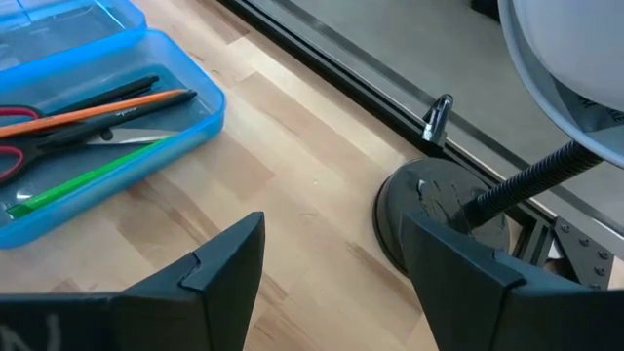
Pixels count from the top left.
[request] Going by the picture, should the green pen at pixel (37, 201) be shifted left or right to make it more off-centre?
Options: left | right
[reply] left
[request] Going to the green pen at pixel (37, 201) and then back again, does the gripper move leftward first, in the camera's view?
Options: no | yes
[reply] yes
